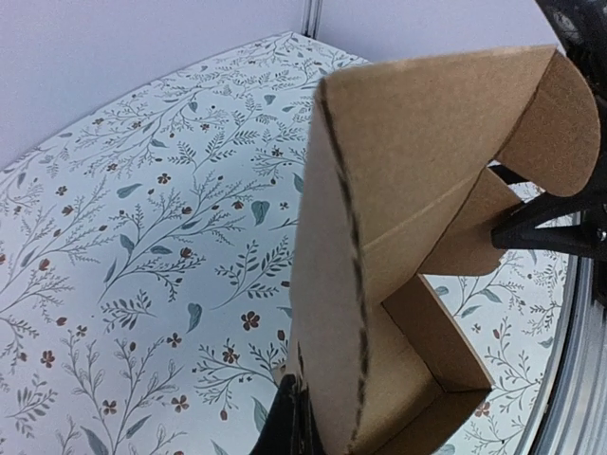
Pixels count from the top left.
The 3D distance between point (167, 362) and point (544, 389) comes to 0.37 m.
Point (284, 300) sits 0.28 m from the camera.
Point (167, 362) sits 0.24 m from the camera.
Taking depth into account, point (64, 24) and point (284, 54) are 0.41 m apart.
